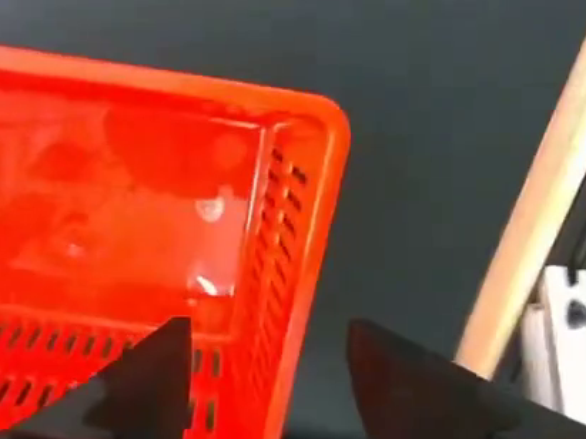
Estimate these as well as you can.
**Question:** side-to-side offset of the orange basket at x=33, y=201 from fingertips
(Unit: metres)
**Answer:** left by 0.081

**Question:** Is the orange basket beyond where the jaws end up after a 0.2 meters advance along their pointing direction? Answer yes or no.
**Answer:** No.

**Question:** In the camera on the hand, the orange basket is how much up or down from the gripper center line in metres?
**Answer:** up by 0.017

